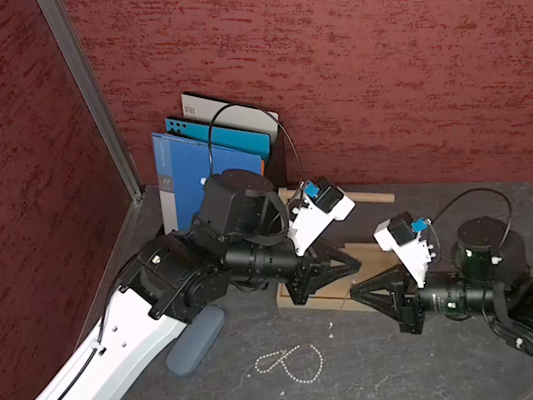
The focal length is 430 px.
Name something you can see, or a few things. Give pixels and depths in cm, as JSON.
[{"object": "pearl necklace", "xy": [304, 364], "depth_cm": 91.2}]
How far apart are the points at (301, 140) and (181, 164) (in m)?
0.338
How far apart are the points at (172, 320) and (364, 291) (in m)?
0.270
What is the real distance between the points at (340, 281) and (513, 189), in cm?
85.7
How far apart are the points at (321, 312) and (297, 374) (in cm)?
15.2
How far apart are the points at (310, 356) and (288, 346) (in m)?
0.054
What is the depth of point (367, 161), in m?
1.203
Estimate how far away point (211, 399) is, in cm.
86.5
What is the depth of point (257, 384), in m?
0.882
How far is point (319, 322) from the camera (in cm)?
97.4
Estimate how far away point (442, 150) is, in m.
1.171
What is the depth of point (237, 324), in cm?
97.0
